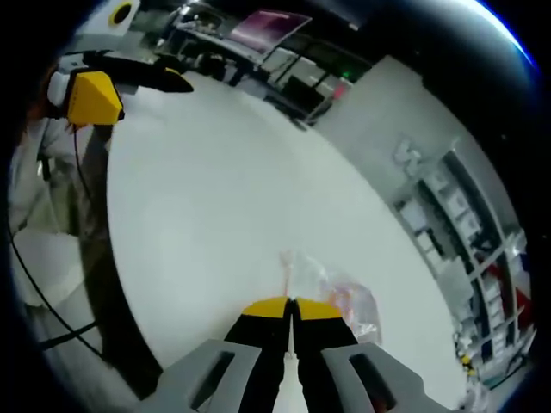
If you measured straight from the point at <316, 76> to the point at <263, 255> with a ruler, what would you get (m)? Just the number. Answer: 4.328
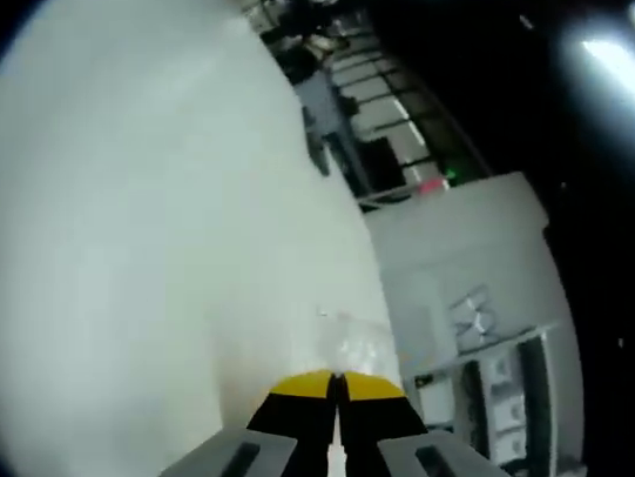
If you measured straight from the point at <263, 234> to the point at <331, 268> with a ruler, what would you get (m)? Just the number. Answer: 0.172
